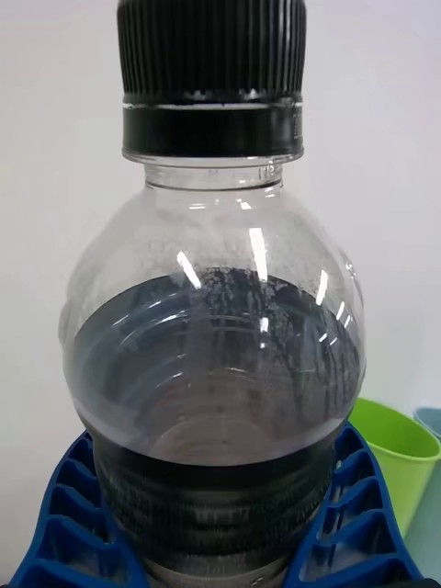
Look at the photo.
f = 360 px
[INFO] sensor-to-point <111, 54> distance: 0.319m
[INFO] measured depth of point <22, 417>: 0.358m
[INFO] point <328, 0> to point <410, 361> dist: 0.544m
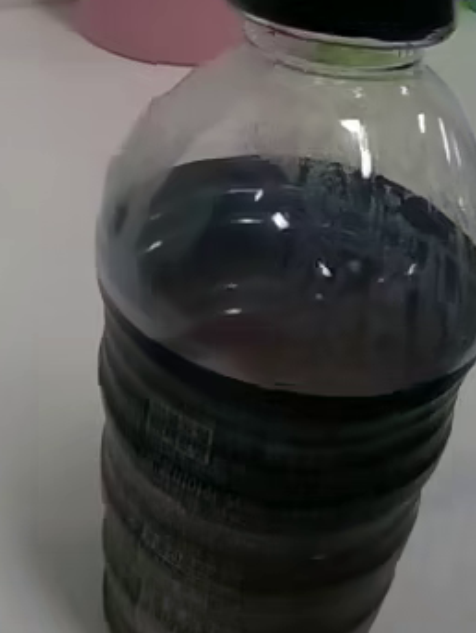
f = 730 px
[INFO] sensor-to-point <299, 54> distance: 0.093m
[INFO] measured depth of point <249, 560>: 0.128m
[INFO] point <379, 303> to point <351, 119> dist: 0.026m
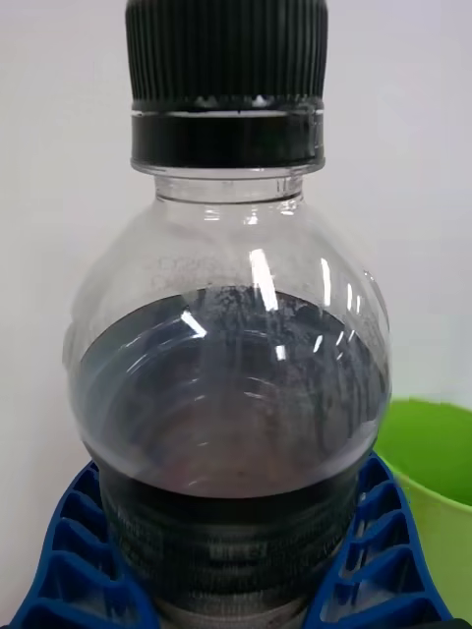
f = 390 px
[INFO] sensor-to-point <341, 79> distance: 0.268m
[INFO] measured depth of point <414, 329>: 0.398m
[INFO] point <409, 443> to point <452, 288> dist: 0.176m
